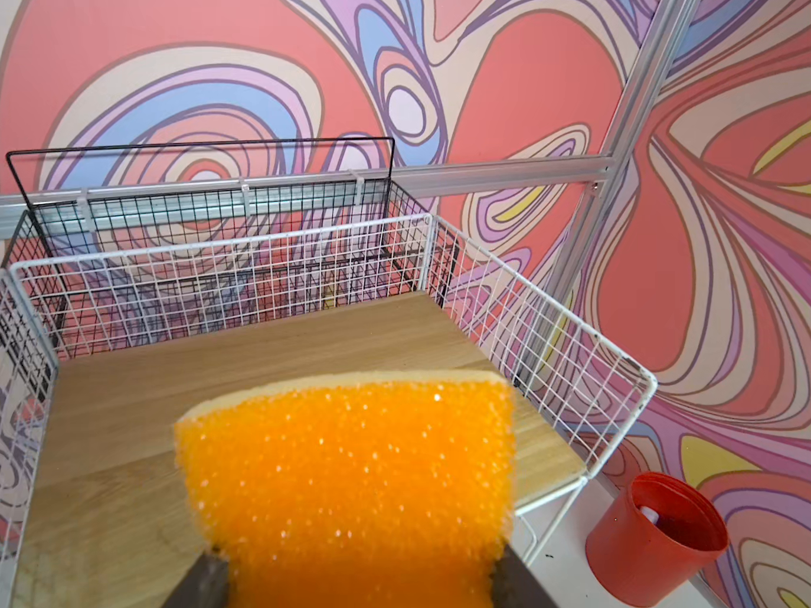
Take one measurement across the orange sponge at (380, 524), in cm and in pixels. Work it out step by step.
Real size ≈ 6.1 cm
Edges: (199, 524), (510, 524)
Apparent size = 510 - 199 = 311 px
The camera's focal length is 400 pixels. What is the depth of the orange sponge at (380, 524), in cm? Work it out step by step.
Depth = focal length × real size / apparent size = 400 × 6.1 / 311 = 7.8 cm
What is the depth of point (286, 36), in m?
0.408
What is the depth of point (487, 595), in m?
0.076
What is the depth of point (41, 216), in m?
0.358
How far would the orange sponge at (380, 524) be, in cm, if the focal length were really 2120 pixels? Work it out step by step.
Depth = focal length × real size / apparent size = 2120 × 6.1 / 311 = 41.6 cm
